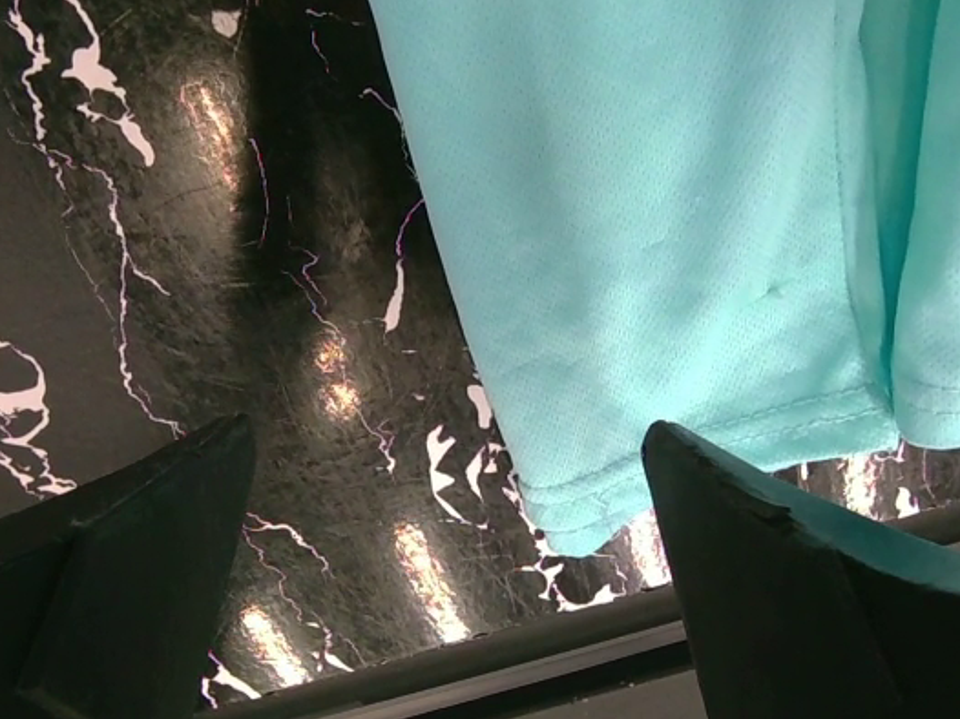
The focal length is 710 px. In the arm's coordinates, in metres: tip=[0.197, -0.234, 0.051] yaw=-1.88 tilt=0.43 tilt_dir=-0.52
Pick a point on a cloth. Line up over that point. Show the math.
Cloth: pixel (725, 143)
Where the gripper would land: (436, 352)
Gap right in the picture ≈ 0.063 m
Gap up in the picture ≈ 0.056 m
Picture right, in the arm's axes = (cos(yaw), sin(yaw)) = (cos(-1.88), sin(-1.88)) = (-0.304, -0.953)
Picture up, in the arm's axes = (-sin(yaw), cos(yaw)) = (0.953, -0.304)
Move = gap right × picture right + gap up × picture up = 0.063 × (-0.304, -0.953) + 0.056 × (0.953, -0.304) = (0.034, -0.077) m
New position = tip + move = (0.197, -0.234) + (0.034, -0.077) = (0.231, -0.311) m
Distance to move = √(0.034² + (-0.077)²) = 0.084 m
Lined up already (within 0.02 m)? 0.084 ≥ 0.02, so no
